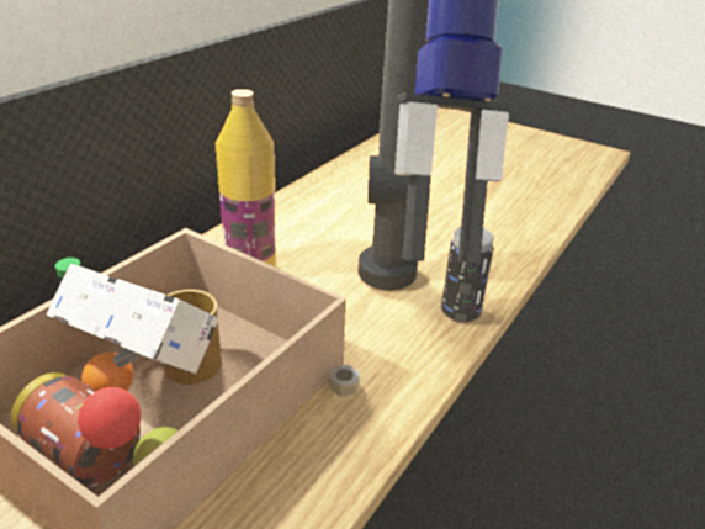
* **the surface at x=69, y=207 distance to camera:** 1058mm
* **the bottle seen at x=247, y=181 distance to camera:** 985mm
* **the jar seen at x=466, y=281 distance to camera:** 973mm
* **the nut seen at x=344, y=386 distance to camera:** 863mm
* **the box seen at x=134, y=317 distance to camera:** 731mm
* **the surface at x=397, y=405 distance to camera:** 863mm
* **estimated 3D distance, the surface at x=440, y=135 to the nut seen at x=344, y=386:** 998mm
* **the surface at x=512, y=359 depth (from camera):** 2309mm
